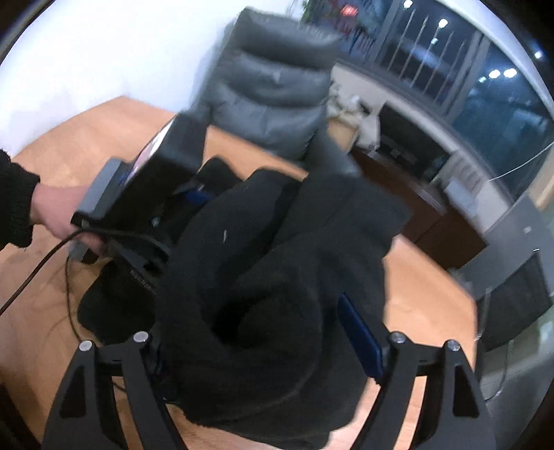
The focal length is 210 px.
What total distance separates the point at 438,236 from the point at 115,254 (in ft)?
4.912

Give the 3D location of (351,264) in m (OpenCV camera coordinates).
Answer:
(0.052, 0.018, 0.128)

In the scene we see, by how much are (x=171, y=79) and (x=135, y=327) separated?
1024 millimetres

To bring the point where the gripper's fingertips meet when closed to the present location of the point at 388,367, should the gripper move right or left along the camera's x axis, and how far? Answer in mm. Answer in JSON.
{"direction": "right", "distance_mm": 43}

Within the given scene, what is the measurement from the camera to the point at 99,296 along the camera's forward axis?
0.188m

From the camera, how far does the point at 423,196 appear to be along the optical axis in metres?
0.956

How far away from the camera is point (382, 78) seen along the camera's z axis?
1002 millimetres

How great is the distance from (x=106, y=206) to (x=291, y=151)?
0.949 meters

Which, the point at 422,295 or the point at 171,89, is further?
the point at 171,89

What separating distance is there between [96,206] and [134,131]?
0.439 meters

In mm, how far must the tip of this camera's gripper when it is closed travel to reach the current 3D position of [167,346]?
71

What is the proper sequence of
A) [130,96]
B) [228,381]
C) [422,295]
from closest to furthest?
[228,381]
[422,295]
[130,96]

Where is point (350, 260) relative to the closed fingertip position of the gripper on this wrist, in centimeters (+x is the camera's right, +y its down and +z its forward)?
(5.1, -2.1, 0.0)

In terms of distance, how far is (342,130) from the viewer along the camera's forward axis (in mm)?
1050

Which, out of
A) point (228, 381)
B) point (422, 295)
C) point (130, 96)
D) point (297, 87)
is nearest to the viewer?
point (228, 381)

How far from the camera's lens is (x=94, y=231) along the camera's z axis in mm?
138

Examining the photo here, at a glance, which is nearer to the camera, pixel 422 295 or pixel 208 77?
pixel 422 295

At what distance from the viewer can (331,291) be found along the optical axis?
12.0 cm

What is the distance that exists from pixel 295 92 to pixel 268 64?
188 mm

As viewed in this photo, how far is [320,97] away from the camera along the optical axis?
0.847 meters

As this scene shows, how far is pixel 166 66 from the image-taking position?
0.633 m

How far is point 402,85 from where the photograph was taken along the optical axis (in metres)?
0.955

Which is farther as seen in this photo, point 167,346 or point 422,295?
point 422,295

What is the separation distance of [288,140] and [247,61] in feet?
1.462

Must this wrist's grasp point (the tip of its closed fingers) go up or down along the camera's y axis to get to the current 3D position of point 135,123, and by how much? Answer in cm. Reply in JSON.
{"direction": "up", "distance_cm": 36.6}

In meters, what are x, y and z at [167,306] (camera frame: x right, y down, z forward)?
(-0.049, 0.034, 0.091)

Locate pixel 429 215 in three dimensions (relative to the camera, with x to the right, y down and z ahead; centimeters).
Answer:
(90.9, -12.1, 95.9)
